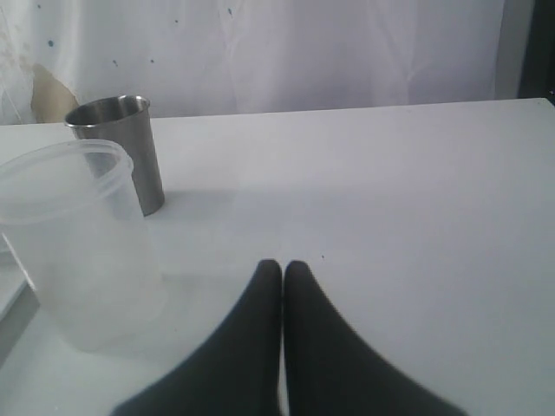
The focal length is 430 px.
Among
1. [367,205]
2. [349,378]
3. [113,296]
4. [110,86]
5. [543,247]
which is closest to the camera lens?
[349,378]

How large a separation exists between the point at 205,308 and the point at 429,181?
28.5 centimetres

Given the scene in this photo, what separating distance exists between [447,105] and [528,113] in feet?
0.373

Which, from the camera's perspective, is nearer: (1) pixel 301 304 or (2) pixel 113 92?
(1) pixel 301 304

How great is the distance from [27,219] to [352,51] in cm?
58.5

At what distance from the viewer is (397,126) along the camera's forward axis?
632 millimetres

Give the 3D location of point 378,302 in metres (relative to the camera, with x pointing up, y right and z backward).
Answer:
(-0.085, 0.078, -0.327)

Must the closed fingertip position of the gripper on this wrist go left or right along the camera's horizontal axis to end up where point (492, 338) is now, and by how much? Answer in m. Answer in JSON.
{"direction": "right", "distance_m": 0.143}

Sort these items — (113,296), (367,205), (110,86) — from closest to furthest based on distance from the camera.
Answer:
(113,296)
(367,205)
(110,86)

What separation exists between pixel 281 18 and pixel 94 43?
331 mm

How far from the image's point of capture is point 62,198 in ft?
0.793

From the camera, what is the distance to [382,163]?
1.747 feet

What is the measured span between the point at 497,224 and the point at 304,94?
428mm

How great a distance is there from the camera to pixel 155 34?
2.376ft

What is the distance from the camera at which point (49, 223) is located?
0.239m

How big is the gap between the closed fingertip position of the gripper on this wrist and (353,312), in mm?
217

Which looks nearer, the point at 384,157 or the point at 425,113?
the point at 384,157

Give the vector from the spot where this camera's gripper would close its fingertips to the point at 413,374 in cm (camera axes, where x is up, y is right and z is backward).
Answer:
(-8.2, 8.4, -15.1)

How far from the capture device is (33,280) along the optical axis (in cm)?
26.4

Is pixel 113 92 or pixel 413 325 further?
pixel 113 92

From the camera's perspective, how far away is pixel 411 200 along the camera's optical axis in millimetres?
450

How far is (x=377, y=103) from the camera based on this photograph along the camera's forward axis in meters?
0.738

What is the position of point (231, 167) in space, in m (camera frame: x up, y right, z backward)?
(0.031, -0.060, -0.569)

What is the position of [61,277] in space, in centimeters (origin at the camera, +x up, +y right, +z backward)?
(-5.3, -13.1, -26.3)

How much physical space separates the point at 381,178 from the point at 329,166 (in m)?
0.070

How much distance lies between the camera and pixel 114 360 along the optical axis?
0.307 m

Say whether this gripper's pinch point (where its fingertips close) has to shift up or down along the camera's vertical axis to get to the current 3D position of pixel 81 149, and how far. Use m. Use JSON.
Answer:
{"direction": "up", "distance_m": 0.063}
